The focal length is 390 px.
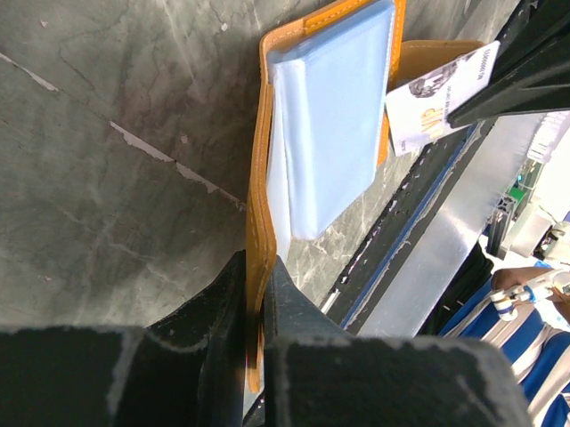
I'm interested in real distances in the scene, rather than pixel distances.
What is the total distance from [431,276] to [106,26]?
54.9cm

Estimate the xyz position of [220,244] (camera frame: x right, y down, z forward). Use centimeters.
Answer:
(-2.8, 1.3, 16.5)

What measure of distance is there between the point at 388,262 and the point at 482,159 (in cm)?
19.2

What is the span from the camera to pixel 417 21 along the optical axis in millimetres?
197

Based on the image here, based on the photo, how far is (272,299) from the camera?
9.5 centimetres

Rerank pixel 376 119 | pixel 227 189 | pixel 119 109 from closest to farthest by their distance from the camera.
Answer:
pixel 119 109, pixel 227 189, pixel 376 119

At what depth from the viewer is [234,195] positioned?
156 millimetres

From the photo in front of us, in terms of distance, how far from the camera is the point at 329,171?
0.171m

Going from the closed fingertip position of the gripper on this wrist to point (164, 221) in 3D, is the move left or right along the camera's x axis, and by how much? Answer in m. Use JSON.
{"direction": "left", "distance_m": 0.033}

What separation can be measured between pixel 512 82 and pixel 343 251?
0.141 meters

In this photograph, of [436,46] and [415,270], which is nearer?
[436,46]

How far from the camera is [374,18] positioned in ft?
0.466

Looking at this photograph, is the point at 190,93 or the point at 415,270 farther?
the point at 415,270

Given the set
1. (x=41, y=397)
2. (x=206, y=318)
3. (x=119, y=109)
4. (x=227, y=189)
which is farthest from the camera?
(x=227, y=189)

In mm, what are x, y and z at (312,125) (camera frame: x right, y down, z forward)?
(10, -33, 145)

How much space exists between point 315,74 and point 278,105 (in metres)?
0.017

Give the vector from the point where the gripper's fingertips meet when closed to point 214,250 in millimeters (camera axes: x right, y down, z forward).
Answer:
(-20, -3, 15)

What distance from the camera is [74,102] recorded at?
94mm

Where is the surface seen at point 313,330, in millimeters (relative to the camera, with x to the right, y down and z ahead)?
(6, 24, 77)

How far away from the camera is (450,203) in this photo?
42.4 cm

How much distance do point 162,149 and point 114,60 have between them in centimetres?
3.0

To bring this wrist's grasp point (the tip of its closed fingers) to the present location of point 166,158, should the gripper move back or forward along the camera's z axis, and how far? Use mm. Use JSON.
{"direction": "back", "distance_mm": 26}

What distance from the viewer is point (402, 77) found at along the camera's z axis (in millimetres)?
198

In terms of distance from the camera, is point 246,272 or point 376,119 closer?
point 246,272

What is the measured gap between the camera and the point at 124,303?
13.9 centimetres

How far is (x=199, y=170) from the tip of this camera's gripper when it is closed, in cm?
4.1

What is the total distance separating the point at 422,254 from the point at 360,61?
1.133ft
